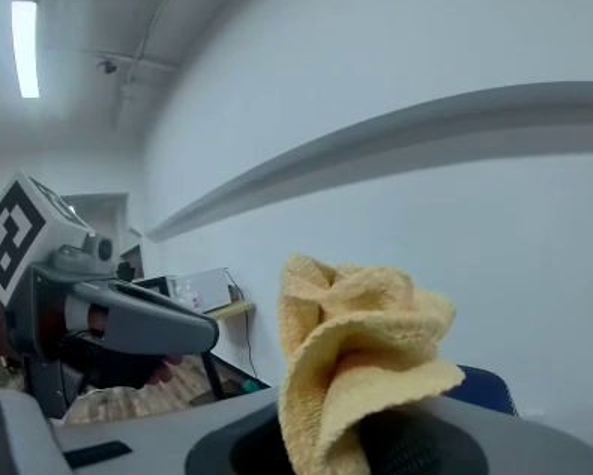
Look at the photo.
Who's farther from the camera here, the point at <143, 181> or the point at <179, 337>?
The point at <143, 181>
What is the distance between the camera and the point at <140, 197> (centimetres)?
295.2 cm
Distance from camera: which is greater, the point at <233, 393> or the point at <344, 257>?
The point at <233, 393>
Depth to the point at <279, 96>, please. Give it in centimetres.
93.0 cm
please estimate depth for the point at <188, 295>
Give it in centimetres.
118.9 cm
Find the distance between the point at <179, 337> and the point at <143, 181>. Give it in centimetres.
342.6 cm
